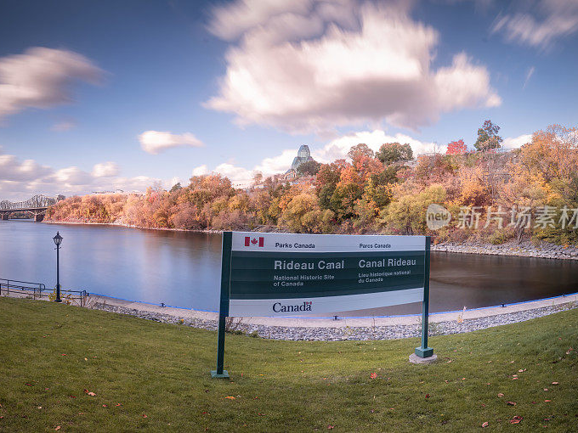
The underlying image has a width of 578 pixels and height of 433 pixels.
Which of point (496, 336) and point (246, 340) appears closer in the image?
point (496, 336)

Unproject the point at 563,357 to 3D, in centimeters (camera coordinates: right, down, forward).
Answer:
(449, 233, 597)

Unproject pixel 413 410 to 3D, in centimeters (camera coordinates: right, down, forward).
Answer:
(175, 274, 503)

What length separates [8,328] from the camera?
23.6ft

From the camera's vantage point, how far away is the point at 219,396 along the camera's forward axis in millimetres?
5520

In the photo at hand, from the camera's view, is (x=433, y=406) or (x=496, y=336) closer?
(x=433, y=406)

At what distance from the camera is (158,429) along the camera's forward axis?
4183 mm

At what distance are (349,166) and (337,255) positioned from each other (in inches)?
2582

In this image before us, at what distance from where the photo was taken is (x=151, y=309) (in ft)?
56.9

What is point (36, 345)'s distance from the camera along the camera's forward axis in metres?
6.42

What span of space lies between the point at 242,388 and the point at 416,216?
54.1m

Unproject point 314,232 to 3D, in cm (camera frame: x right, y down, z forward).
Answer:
(519, 321, 7159)

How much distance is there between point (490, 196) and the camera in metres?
55.0

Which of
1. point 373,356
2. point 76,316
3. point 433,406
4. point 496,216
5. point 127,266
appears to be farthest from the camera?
point 496,216

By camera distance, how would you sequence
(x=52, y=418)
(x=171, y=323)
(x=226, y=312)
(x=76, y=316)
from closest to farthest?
1. (x=52, y=418)
2. (x=226, y=312)
3. (x=76, y=316)
4. (x=171, y=323)

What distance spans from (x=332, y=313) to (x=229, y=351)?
477 inches

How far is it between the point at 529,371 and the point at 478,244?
51253mm

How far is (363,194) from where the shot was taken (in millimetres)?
66514

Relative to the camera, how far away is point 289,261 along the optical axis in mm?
6607

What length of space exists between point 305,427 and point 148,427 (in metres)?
2.00

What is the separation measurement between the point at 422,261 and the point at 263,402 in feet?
15.8

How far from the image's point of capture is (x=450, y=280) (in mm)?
30311

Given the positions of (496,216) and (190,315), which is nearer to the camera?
(190,315)
